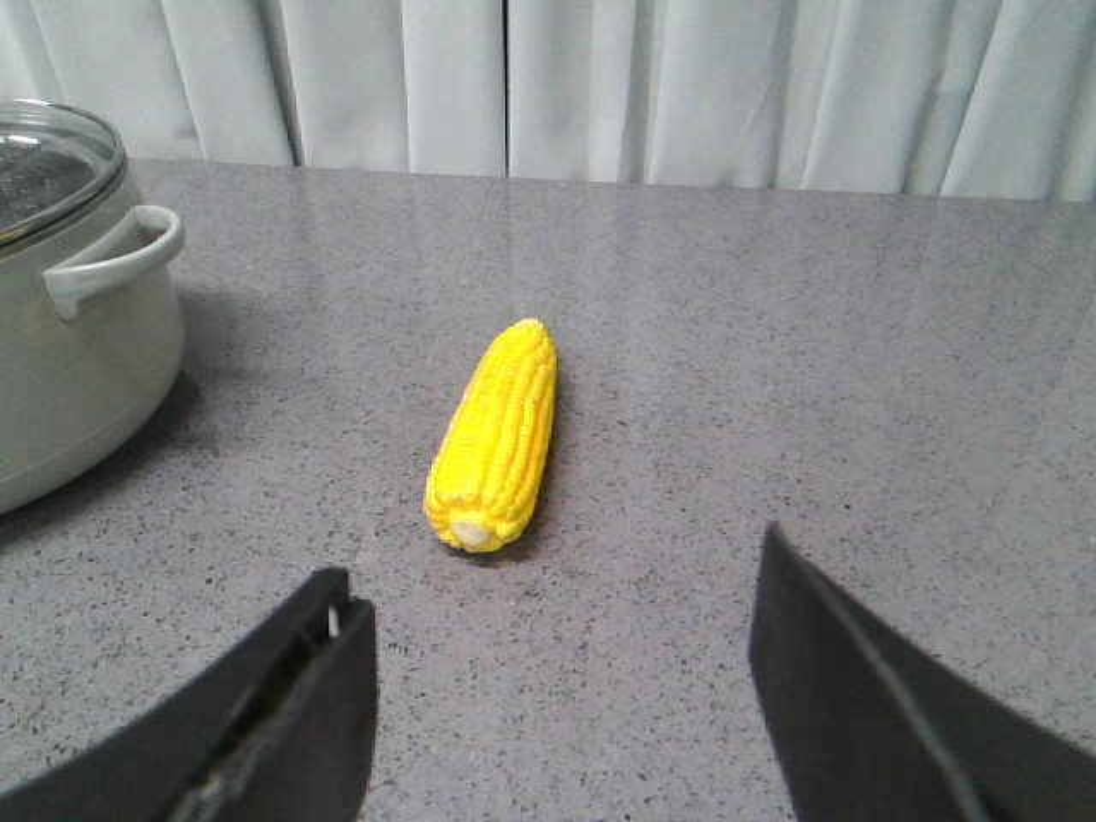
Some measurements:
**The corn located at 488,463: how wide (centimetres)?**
4.8 cm.

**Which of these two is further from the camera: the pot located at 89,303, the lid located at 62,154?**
The lid.

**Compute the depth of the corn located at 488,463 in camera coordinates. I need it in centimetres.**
38.3 cm.

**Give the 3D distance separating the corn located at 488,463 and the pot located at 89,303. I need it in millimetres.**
193 mm.

